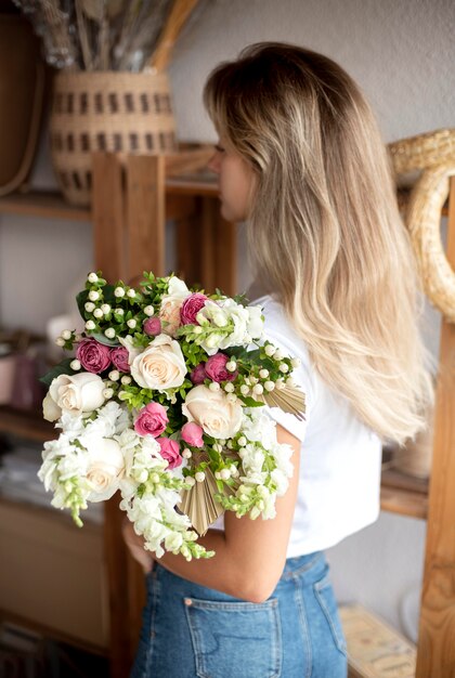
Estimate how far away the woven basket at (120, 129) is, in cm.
187.8
